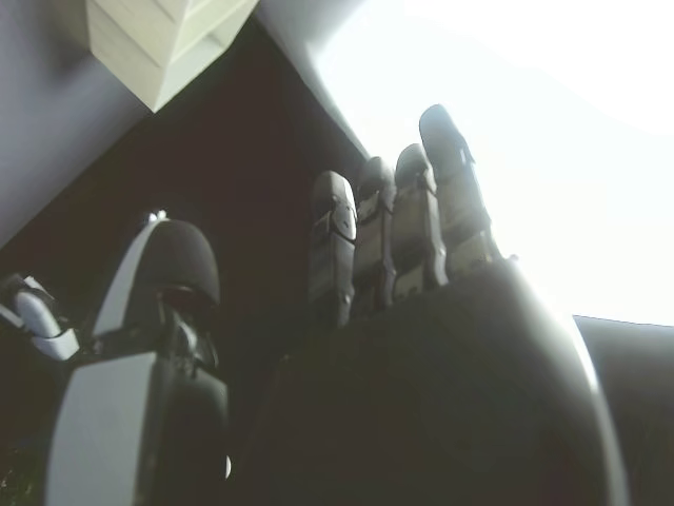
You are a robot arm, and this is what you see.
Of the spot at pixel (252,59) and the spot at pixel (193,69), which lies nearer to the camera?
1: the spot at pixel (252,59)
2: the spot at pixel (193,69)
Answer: 2
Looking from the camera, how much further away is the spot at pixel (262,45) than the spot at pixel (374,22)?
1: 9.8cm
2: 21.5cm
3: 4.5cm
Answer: 2
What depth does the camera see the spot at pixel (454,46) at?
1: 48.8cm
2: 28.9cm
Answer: 1
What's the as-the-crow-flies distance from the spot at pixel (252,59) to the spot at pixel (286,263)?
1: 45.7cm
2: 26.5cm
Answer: 1
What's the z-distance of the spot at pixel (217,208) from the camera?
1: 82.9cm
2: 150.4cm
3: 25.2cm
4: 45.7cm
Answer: 1
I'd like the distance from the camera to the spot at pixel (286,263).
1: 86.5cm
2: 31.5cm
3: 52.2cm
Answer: 1
